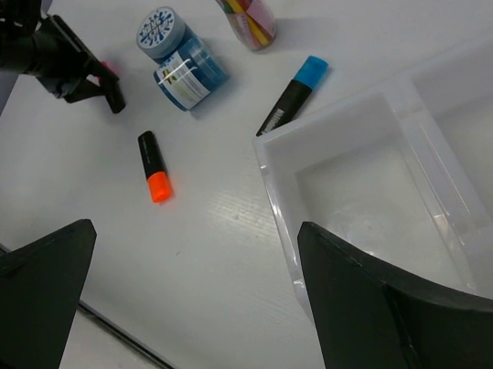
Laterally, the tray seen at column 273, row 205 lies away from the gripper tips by 2.3 inches right.
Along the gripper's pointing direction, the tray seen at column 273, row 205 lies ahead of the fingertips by 3.6 inches.
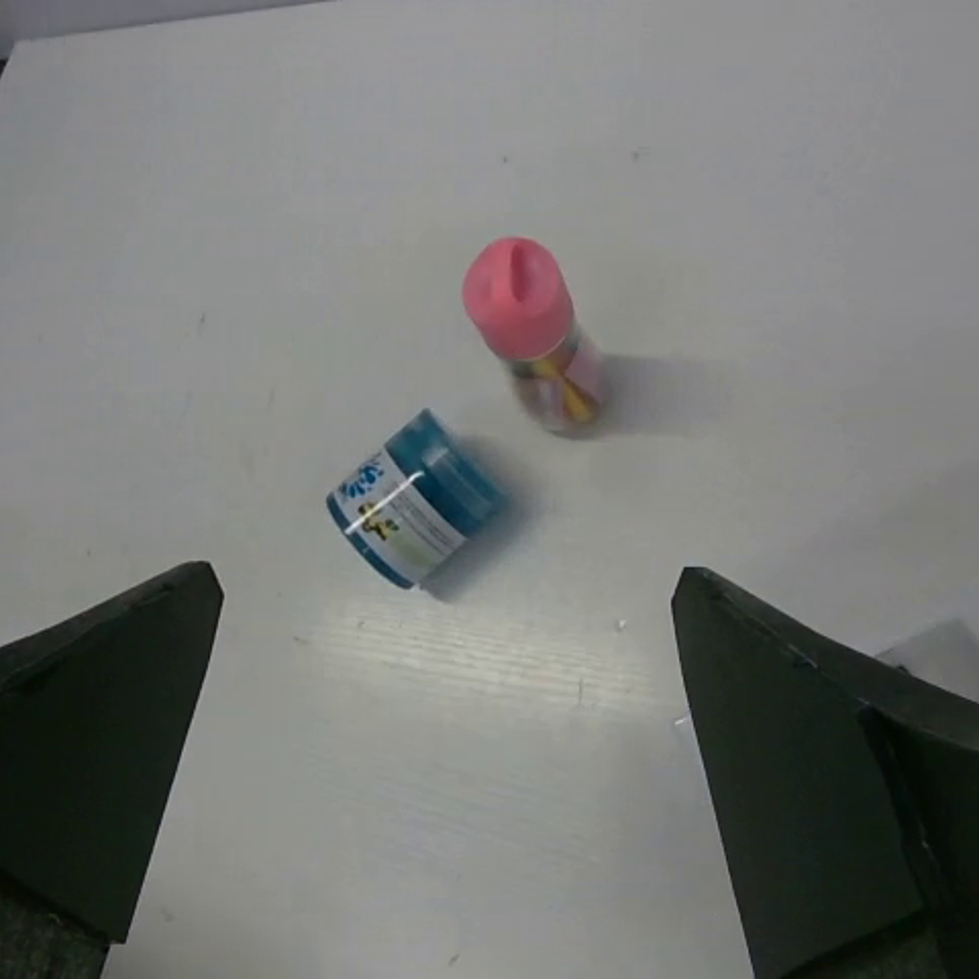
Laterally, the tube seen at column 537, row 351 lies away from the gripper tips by 1.3 inches right.
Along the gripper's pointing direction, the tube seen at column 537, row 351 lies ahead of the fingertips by 7.2 inches.
